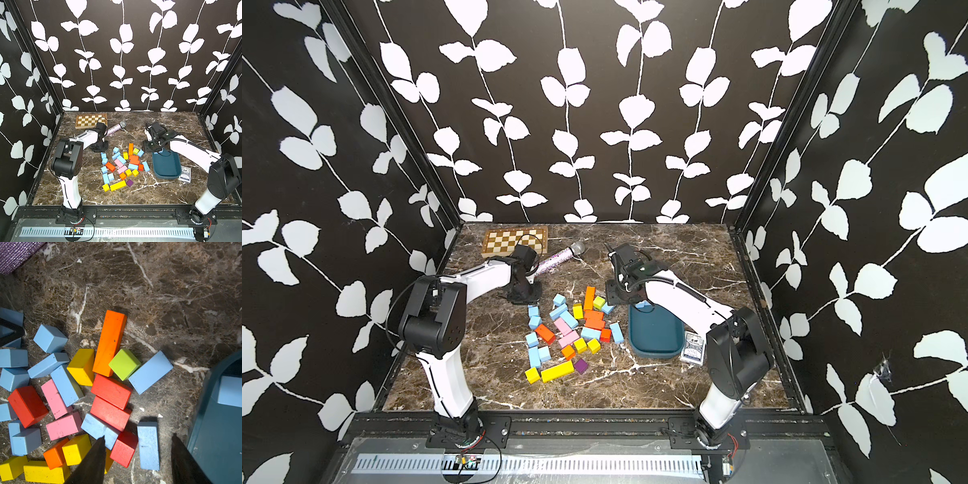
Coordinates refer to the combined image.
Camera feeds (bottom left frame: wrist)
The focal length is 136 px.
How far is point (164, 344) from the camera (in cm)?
19.6
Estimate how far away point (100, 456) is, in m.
0.081
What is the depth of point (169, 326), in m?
0.192
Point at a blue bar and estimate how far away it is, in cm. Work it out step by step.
Pixel: (148, 445)
Edge pixels: (138, 446), (158, 445)
Span in pixels = sqrt((158 - 138)**2 + (446 - 445)**2) = 20 px
Actual span ~ 2.9 cm
Distance from the camera = focal length * actual span / span in pixels = 136 * 2.9 / 20 = 19.7 cm
